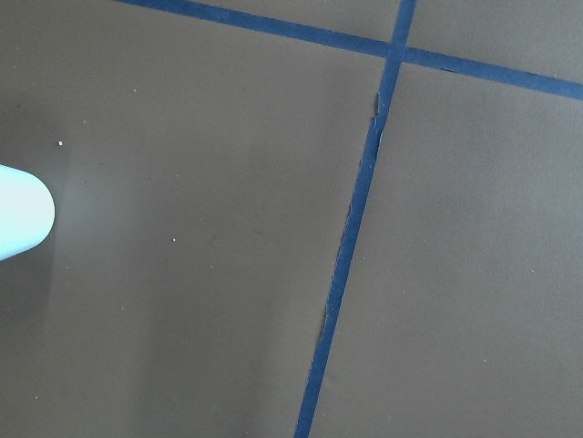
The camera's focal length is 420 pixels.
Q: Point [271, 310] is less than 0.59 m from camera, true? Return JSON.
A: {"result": true}
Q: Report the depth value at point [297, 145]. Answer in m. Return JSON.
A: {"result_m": 0.289}
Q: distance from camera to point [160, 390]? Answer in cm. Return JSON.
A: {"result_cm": 30.6}
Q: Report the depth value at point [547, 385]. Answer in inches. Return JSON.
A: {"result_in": 11.3}
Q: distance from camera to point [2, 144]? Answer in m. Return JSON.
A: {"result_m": 0.303}
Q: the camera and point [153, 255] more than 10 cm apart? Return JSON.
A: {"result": true}
